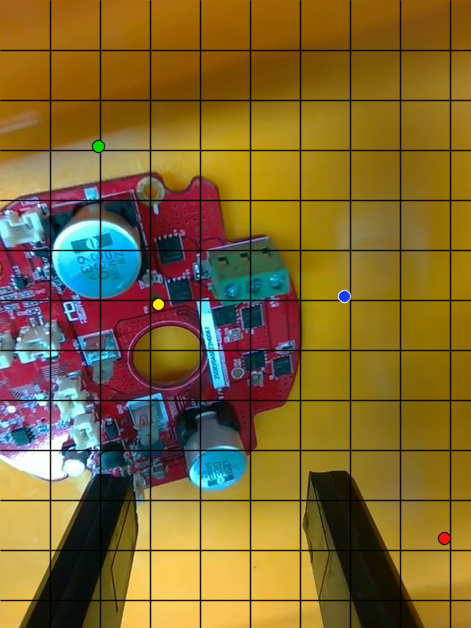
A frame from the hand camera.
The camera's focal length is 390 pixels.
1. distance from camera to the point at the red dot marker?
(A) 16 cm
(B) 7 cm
A
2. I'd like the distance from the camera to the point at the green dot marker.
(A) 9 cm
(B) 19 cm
A
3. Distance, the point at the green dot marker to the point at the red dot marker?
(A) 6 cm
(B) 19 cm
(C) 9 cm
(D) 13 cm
B
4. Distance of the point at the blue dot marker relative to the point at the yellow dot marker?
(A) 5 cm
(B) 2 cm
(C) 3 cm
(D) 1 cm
A
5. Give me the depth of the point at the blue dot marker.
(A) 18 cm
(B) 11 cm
B
